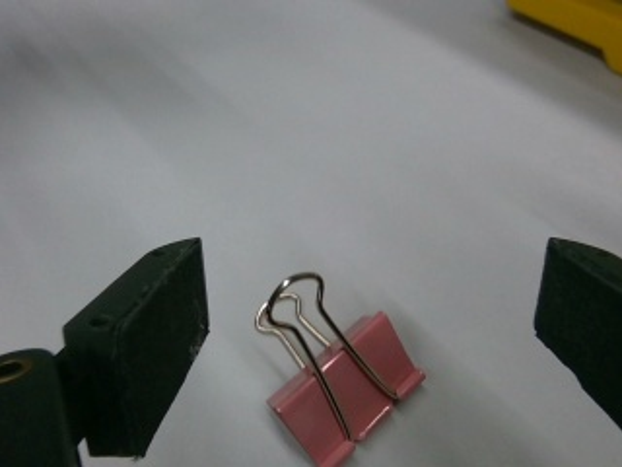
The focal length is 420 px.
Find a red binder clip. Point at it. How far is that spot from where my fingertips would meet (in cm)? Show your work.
Where the fingertips would meet: at (366, 258), depth ≈ 11.2 cm
Red binder clip: at (339, 397), depth ≈ 12.1 cm
Ahead = object depth - fingertip depth = 12.1 - 11.2 = 0.9 cm
Right of the fingertips ≈ -0.7 cm
Down from the fingertips ≈ 4.1 cm
Distance = √(ahead² + right² + down²) = √(0.9² + (-0.7)² + 4.1²) = 4.3 cm
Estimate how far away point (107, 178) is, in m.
0.19
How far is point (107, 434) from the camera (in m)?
0.06
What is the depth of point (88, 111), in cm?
21.4
